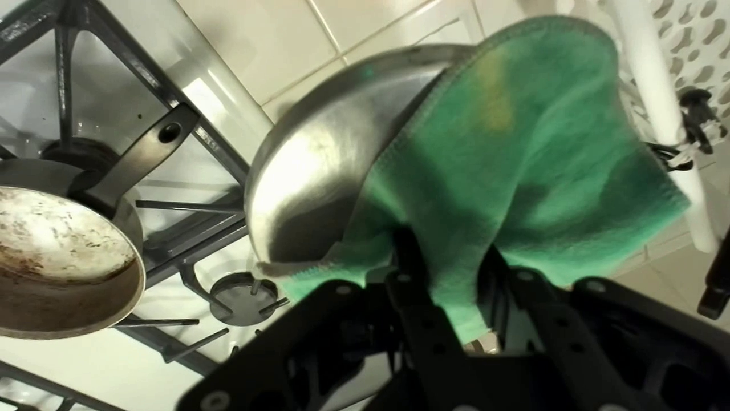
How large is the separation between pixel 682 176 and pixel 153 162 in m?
0.40

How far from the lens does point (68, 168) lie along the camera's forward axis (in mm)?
322

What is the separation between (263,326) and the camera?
1.836ft

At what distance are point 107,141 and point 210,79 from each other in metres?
0.12

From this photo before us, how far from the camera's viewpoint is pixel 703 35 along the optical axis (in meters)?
0.38

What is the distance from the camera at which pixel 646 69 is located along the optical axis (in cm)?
26.8

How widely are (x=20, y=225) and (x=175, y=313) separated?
20.5cm

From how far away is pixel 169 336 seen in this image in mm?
544

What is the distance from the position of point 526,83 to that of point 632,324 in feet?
0.23

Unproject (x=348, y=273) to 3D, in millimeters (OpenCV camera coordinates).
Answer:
(-8, 25, 160)

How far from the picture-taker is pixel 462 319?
0.15 meters

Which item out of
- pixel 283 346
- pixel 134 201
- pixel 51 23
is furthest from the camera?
pixel 134 201

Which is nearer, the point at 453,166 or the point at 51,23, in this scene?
the point at 453,166

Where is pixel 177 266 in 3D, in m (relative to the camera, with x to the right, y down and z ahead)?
(-0.206, 0.063, 0.453)

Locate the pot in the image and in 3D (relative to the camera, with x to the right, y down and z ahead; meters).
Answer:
(74, 311), at (-0.266, 0.094, 0.380)

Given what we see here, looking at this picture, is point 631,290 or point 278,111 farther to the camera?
point 278,111

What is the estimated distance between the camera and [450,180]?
13.5 cm

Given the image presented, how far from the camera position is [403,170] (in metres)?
0.14
